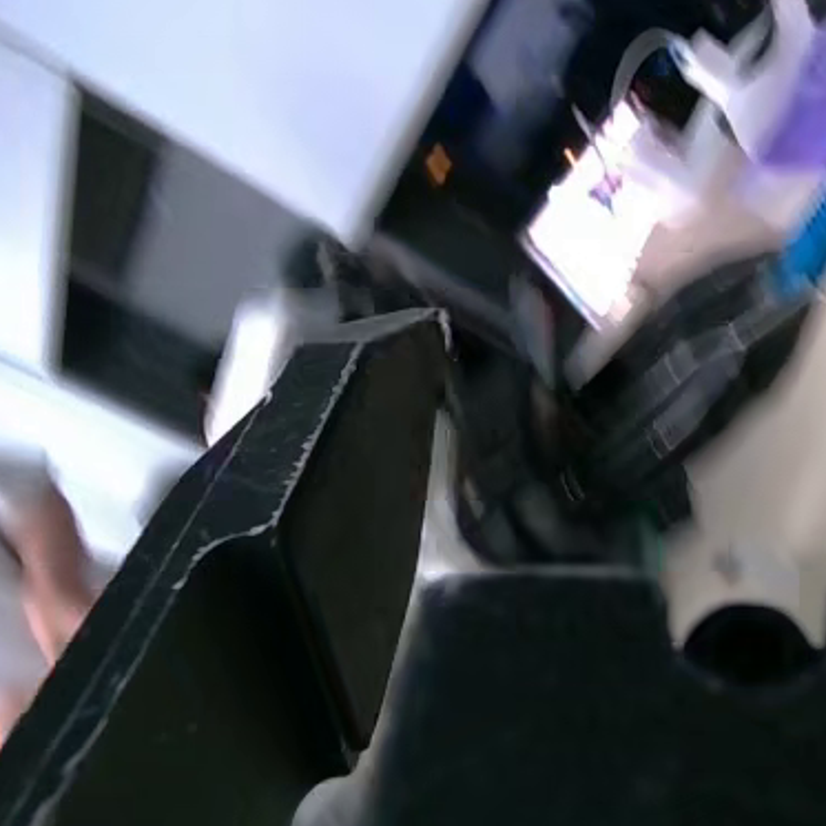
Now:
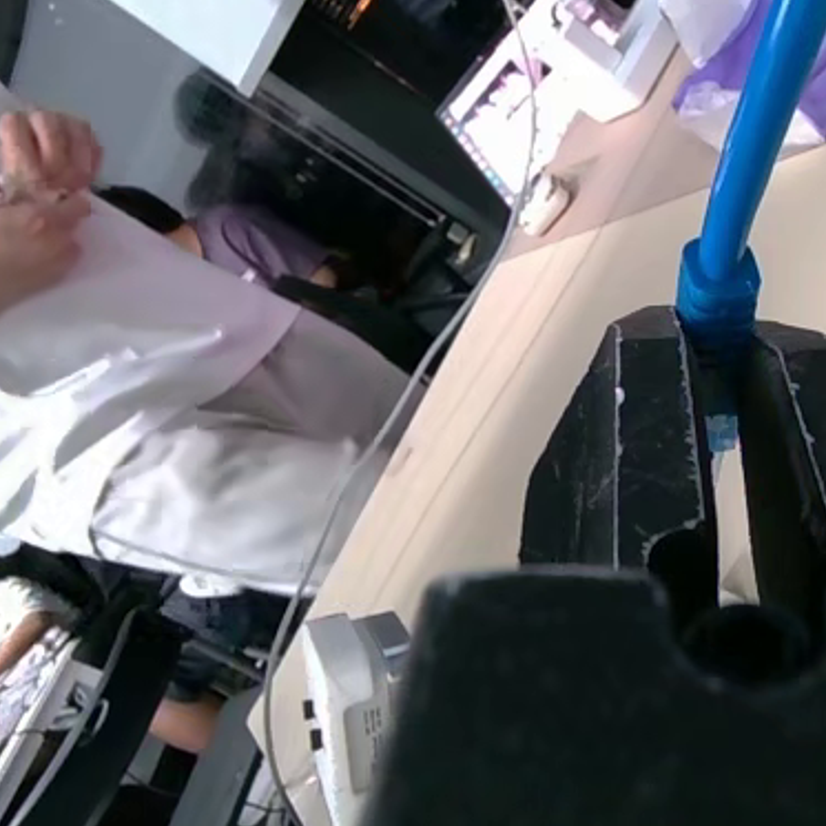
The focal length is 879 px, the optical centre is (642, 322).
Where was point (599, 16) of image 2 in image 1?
[658, 138]
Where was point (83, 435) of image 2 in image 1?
hidden
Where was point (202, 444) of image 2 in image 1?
hidden
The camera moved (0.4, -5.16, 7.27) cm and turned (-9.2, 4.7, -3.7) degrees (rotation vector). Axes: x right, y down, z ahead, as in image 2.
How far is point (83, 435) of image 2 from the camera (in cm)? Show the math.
Same point in image 1: hidden, so can't triangulate
Depth ≈ 79.7 cm
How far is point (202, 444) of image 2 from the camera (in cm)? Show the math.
Same point in image 1: hidden, so can't triangulate
Depth ≈ 82.3 cm
